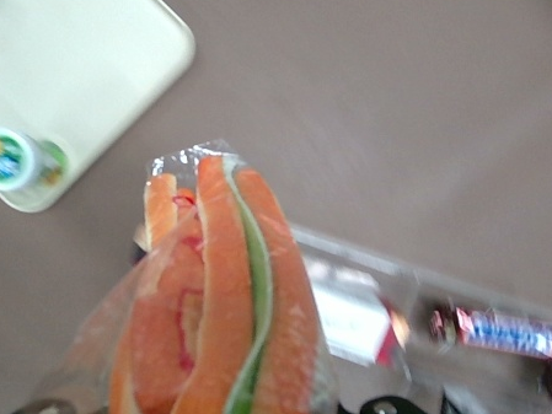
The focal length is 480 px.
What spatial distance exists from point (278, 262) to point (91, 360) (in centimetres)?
4.8

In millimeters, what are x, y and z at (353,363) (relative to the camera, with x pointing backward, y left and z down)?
(-502, -81, 164)

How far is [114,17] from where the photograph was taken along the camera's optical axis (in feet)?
1.627

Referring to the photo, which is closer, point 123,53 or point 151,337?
point 151,337

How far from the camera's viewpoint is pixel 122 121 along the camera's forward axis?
0.496 meters

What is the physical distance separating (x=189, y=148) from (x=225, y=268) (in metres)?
0.405

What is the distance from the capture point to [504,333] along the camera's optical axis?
0.457 metres

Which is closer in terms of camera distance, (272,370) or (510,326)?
(272,370)

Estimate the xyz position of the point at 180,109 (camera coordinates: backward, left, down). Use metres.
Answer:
(-0.500, 0.102, -0.103)

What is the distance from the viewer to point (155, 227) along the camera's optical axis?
149 mm

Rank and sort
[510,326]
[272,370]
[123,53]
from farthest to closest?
1. [123,53]
2. [510,326]
3. [272,370]

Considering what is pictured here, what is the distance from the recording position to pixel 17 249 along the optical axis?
1.640 ft

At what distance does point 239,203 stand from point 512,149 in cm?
46.3

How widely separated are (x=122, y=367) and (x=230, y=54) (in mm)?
447

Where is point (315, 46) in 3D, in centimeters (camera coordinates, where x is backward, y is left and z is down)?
(-50.1, -4.2, -17.2)

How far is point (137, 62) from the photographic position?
1.628 ft

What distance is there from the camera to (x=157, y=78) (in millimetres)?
496

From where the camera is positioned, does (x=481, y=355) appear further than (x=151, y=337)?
Yes

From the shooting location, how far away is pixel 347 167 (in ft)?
1.651

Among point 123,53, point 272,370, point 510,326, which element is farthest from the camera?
point 123,53

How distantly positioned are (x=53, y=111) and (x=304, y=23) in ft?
0.929

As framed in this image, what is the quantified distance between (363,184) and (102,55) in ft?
1.015

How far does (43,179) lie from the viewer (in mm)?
469
